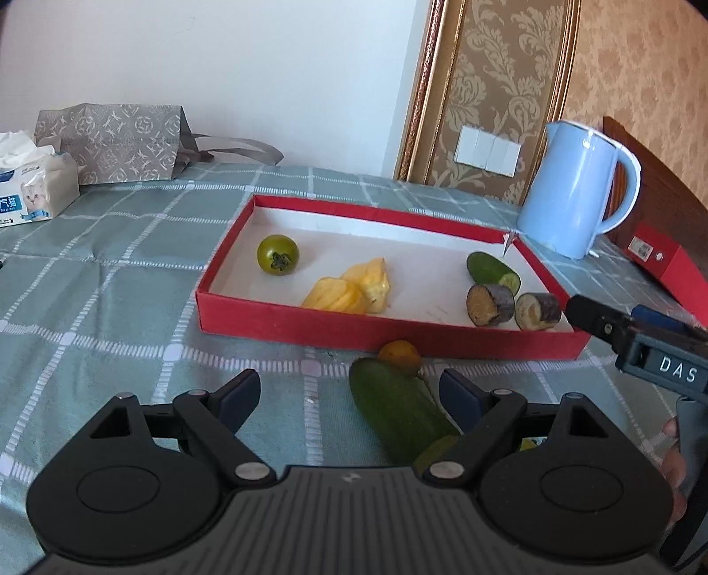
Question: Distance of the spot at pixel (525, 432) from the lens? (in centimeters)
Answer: 8.5

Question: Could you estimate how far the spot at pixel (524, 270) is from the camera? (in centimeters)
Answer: 34.7

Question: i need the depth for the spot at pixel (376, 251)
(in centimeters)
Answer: 33.8

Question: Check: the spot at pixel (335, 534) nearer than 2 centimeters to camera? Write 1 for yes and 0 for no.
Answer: 0

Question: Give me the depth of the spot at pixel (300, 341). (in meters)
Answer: 0.208

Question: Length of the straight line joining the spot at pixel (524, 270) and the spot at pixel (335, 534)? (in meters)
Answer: 0.373

